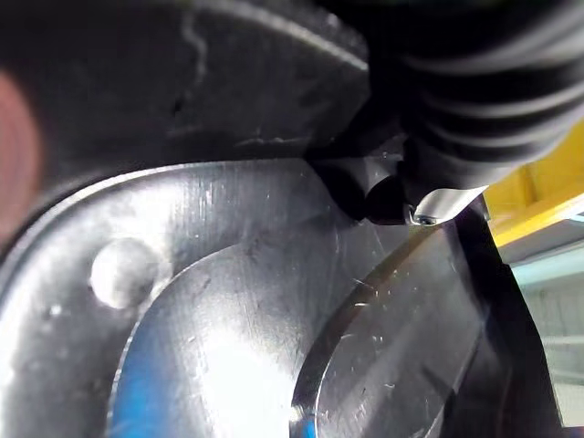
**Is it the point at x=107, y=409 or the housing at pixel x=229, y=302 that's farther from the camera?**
The housing at pixel x=229, y=302 is the more distant one.

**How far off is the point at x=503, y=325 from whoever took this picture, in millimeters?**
Somewhere near 193 millimeters.

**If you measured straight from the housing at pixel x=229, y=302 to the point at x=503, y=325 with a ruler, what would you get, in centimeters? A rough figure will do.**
Roughly 20 centimeters in a straight line.

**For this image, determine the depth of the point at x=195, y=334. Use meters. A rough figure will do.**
Approximately 0.09 meters.

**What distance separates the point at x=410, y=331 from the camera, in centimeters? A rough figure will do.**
14 centimeters or so.

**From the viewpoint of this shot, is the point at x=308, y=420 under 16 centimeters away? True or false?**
true

